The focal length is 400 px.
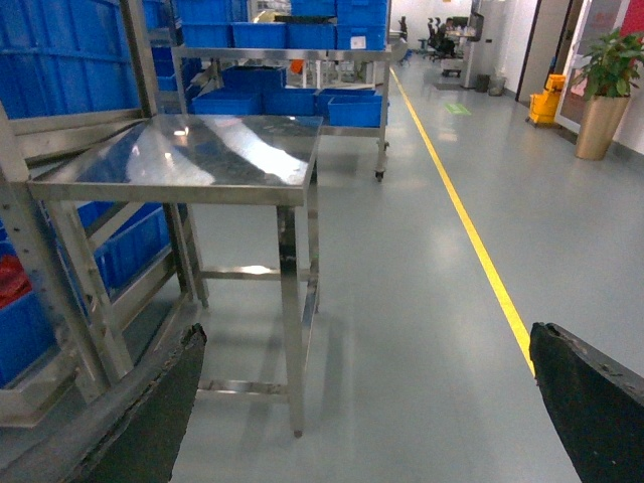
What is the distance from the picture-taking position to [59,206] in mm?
818

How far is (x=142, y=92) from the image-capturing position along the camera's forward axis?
1.267 m

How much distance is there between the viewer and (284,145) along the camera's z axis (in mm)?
1021

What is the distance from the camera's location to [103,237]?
3.118 feet

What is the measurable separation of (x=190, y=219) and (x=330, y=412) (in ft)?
2.773

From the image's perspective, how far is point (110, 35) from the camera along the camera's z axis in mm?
1190

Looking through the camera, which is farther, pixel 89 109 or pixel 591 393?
pixel 89 109

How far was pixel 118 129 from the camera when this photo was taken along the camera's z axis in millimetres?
1132

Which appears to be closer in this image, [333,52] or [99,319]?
[99,319]

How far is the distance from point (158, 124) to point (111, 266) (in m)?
0.480

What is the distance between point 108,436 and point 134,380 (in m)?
0.014

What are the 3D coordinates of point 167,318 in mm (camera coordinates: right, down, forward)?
(-615, 256, 1537)

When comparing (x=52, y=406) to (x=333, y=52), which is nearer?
(x=52, y=406)

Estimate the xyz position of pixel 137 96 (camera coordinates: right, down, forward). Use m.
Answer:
(-0.642, -0.523, 1.346)

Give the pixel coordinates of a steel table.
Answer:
(192, 151)

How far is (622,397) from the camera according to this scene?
0.075 metres

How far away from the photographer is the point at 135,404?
0.071 meters

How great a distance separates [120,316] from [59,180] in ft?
1.986
